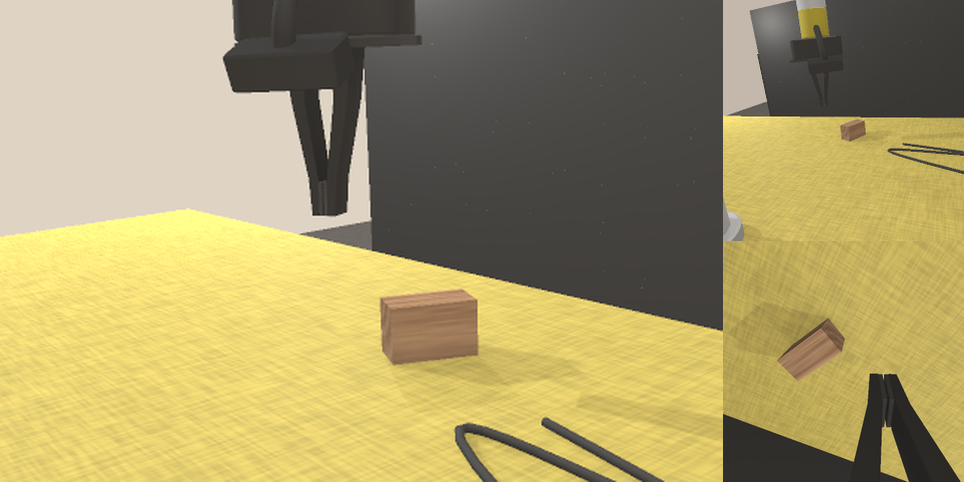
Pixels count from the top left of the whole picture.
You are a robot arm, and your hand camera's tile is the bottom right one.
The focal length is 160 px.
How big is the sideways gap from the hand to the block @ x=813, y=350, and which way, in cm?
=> 6.0 cm left
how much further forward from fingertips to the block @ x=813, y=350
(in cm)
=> 5.6 cm
